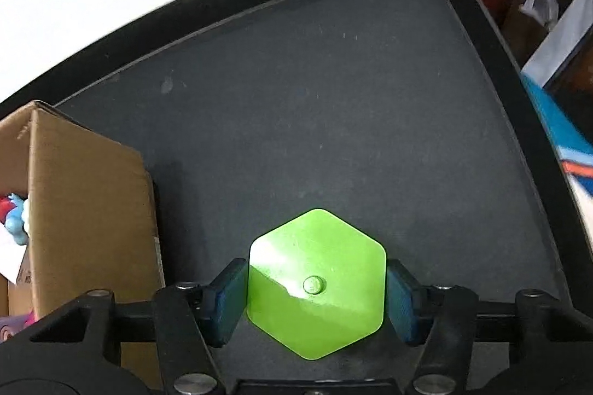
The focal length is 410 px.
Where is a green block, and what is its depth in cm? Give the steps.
Location: (315, 285)
Edges: (312, 359), (320, 209)
Size in the image = √((320 - 312)² + (359 - 209)²) = 150 px
Actual size ≈ 5.3 cm
Distance = focal length · actual size / size in the image = 410 · 5.3 / 150 = 14.5 cm
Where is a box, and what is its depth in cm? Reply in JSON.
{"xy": [87, 186], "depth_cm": 15.5}
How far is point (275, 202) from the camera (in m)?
0.215
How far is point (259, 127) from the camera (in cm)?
22.8
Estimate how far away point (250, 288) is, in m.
0.136
